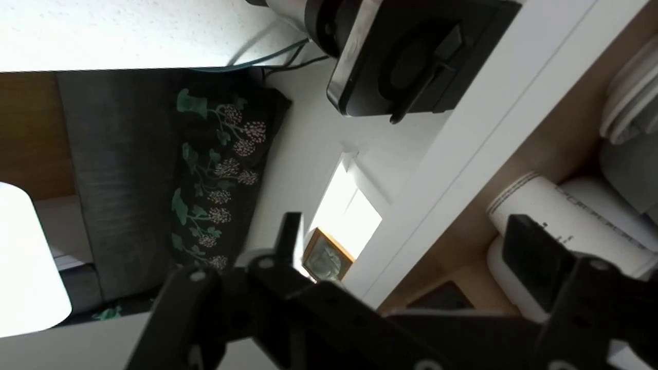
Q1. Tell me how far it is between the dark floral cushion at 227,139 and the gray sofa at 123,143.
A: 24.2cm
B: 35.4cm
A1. B: 35.4cm

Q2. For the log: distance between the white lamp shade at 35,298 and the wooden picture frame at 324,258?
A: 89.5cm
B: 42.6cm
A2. A: 89.5cm

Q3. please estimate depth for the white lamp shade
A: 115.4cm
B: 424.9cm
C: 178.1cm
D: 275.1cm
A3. A: 115.4cm

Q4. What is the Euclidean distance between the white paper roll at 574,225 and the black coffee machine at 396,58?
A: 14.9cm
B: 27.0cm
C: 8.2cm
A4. B: 27.0cm

